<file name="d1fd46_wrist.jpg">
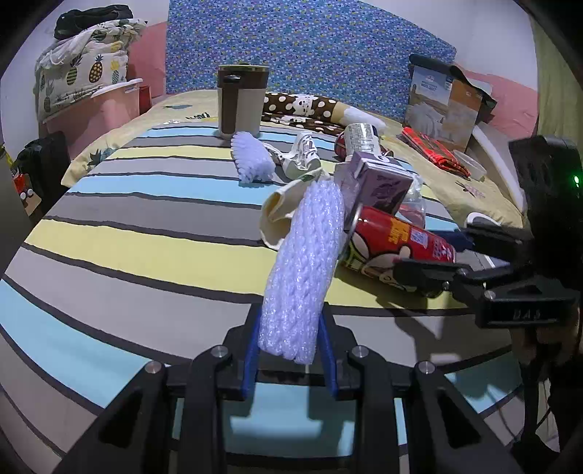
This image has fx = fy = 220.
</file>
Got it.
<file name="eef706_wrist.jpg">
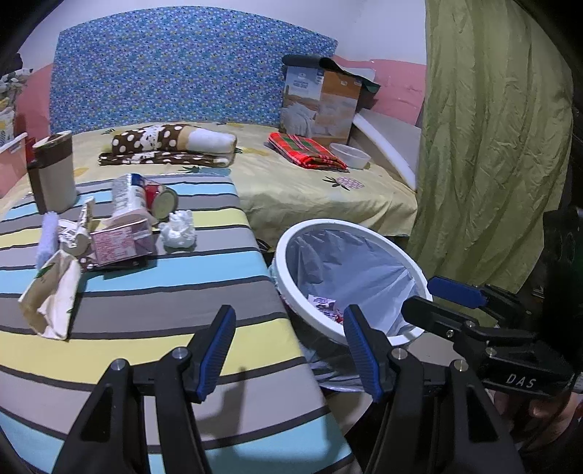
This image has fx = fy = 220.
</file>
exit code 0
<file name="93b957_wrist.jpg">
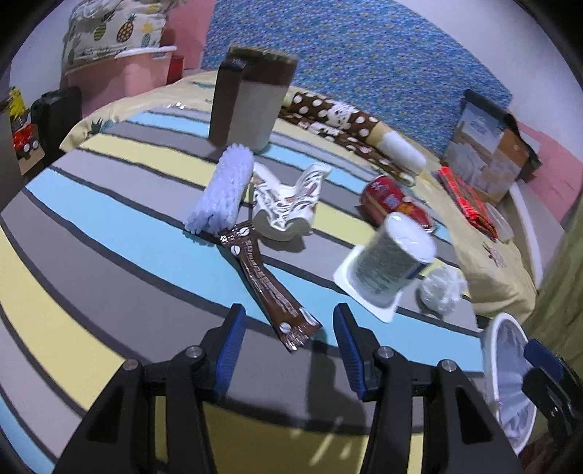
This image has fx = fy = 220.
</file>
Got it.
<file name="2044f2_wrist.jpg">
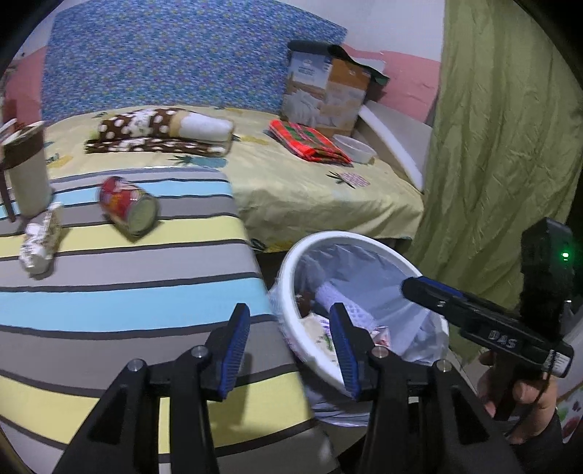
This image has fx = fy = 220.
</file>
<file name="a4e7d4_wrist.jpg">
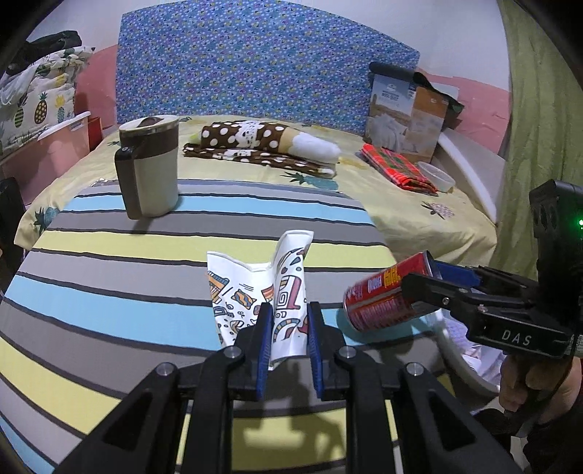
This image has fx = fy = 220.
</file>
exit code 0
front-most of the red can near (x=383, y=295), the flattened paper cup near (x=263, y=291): The flattened paper cup.
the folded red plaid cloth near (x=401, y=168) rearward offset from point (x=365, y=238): 51.5 cm.
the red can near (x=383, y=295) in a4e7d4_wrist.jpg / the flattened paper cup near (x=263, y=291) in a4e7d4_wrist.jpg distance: 9.6 cm.
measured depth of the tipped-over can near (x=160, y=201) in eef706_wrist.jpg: 26.4 cm.
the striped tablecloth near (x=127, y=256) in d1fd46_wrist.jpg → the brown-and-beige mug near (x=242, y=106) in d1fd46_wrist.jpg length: 27.9 cm.
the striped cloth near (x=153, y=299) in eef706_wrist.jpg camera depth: 19.1 cm.
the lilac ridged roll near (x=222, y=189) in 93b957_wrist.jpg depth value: 15.6 cm.
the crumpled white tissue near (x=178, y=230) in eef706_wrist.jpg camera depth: 24.0 cm.
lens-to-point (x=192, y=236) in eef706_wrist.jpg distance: 25.3 cm.
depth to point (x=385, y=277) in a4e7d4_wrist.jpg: 17.1 cm.
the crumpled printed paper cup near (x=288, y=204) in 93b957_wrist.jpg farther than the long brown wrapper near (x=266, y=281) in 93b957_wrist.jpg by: 2.2 cm.
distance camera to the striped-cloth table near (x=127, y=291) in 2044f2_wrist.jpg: 16.8 cm.
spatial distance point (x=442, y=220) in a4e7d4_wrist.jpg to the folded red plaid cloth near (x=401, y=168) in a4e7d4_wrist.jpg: 32.6 cm.
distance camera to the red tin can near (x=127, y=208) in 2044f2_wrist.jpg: 18.7 cm.
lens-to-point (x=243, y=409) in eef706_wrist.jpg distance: 13.7 cm.
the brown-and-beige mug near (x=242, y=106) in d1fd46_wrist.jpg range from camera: 29.4 cm.
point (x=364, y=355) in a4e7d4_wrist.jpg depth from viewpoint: 7.2 cm.
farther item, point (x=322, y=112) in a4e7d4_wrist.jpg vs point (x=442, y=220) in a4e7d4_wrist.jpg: Point (x=322, y=112) in a4e7d4_wrist.jpg.
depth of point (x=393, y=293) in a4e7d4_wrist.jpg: 16.0 cm.
